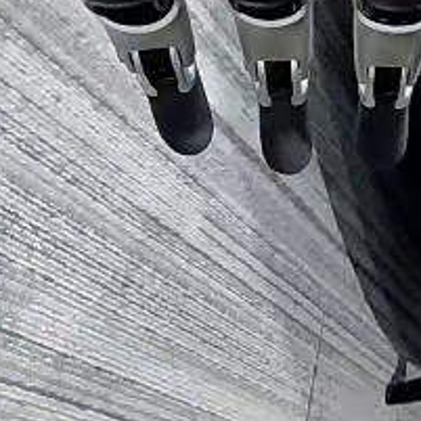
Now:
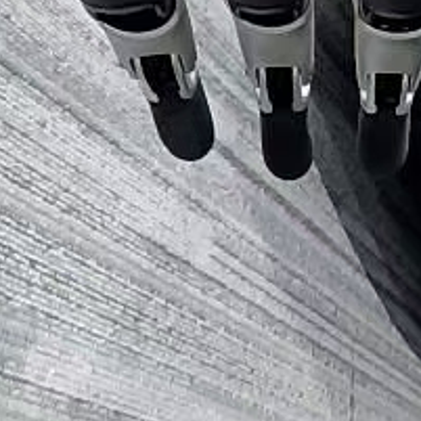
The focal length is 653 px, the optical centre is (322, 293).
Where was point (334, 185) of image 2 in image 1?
[328, 165]
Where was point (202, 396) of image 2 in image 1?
[175, 358]
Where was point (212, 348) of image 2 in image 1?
[190, 315]
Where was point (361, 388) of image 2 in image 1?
[325, 359]
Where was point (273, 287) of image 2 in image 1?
[255, 261]
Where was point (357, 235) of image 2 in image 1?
[343, 215]
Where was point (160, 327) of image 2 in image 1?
[145, 294]
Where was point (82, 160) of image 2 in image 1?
[91, 134]
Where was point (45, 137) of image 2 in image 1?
[58, 111]
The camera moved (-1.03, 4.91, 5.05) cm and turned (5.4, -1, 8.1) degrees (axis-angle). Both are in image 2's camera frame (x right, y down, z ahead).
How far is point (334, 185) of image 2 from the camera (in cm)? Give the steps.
Match in image 1: (328, 165)
Lens distortion: small
Without the rotation = (328, 165) rotated by (-5.4, 1, -8.1) degrees = (326, 227)
Shift in y = 227 - 185 = 42 px
Pixels from centre = 227 - 293 = -66 px
Depth = (focal length × move down - pixels from centre × move ahead) / shift = (653 × 4.91 - (-66) × 5.05) / 42 = (3206.23 - (-333.3)) / 42 = 3539.53 / 42 = 84.3 cm
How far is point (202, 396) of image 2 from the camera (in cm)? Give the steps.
Match in image 1: (175, 358)
Lens distortion: small
Without the rotation = (175, 358) rotated by (-5.4, 1, -8.1) degrees = (200, 440)
Shift in y = 440 - 396 = 44 px
Pixels from centre = 440 - 293 = 147 px
Depth = (focal length × move down - pixels from centre × move ahead) / shift = (653 × 4.91 - 147 × 5.05) / 44 = (3206.23 - 742.35) / 44 = 2463.88 / 44 = 56.0 cm
